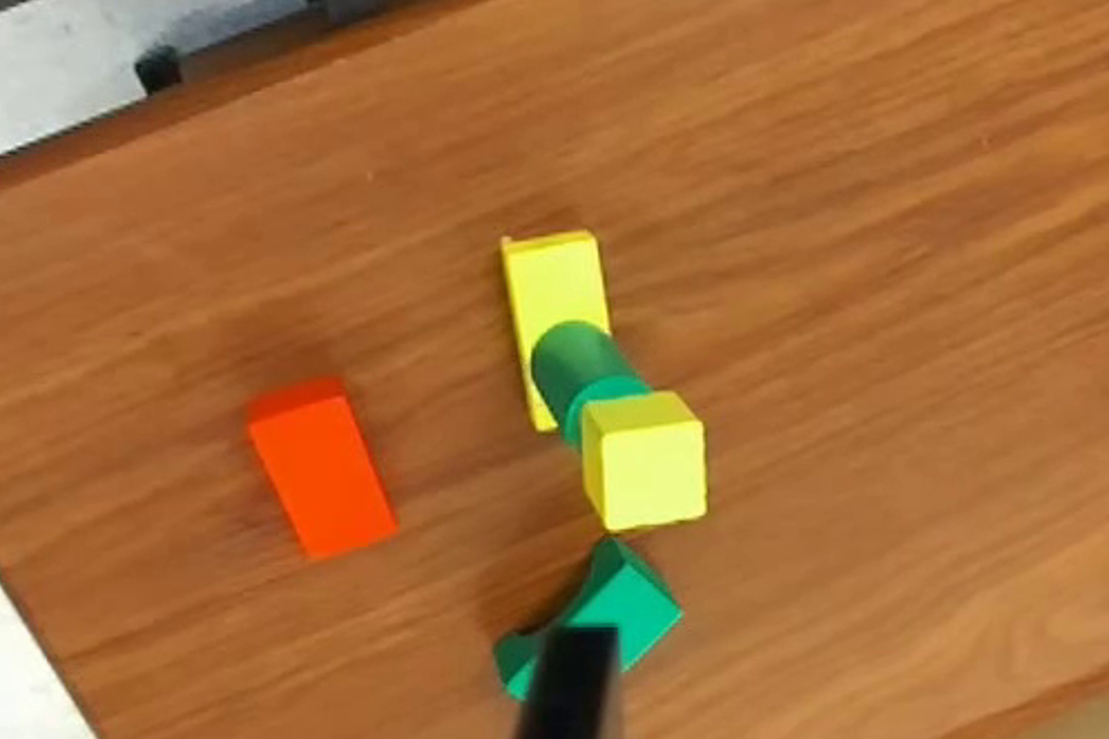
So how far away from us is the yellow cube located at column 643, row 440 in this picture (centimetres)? It's roughly 46.8 centimetres from the lens.
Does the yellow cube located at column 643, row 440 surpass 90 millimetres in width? no
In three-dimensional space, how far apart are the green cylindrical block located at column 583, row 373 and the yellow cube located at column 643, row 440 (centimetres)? Best guess: 4.7 centimetres.
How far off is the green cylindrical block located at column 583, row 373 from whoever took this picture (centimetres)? Roughly 50.3 centimetres.
